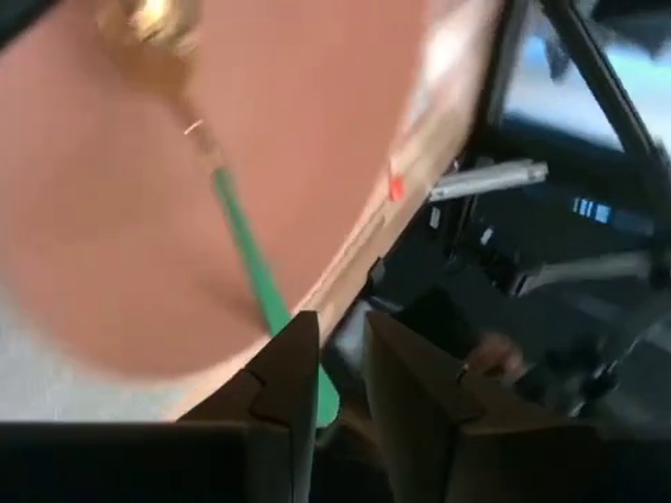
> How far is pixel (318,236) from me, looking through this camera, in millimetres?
About 167 mm.
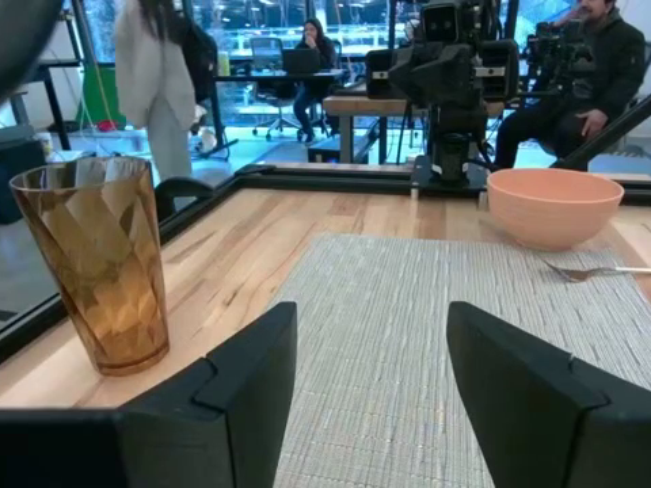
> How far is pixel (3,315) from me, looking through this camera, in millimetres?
About 2066 mm.
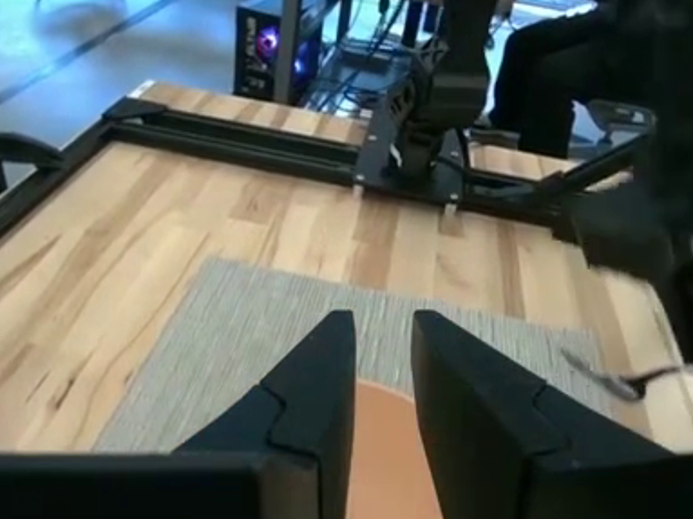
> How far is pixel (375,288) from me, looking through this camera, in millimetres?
About 551 mm.
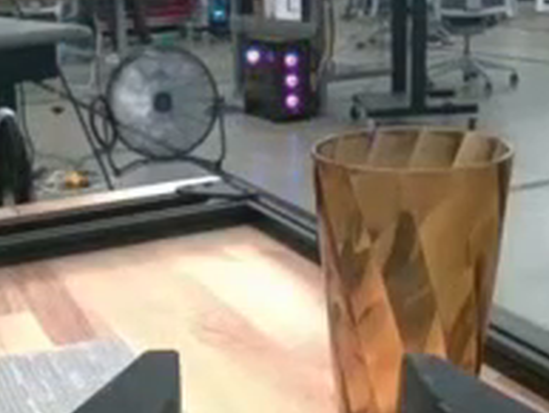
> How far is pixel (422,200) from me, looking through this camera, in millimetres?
About 381 mm.
